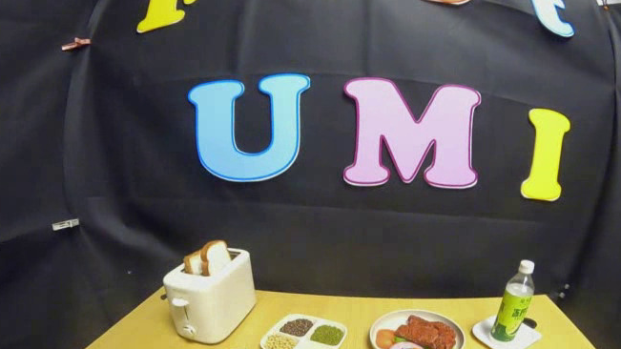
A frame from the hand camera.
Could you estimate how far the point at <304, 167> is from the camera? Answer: 82cm
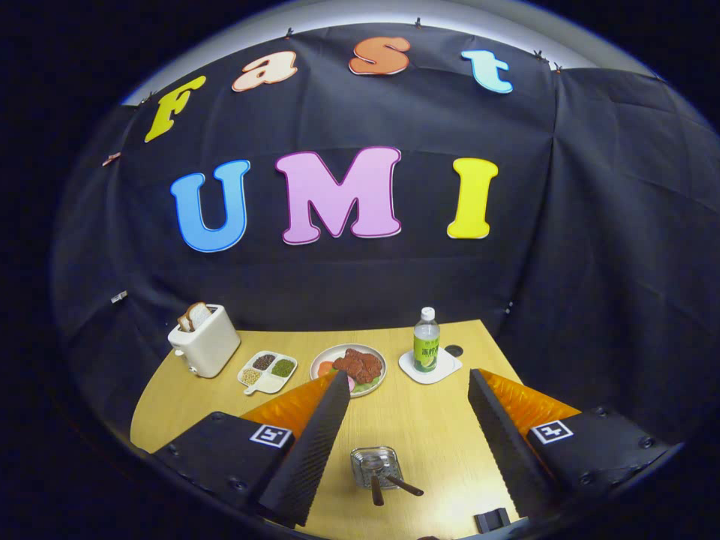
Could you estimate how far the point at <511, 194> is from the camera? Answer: 70cm
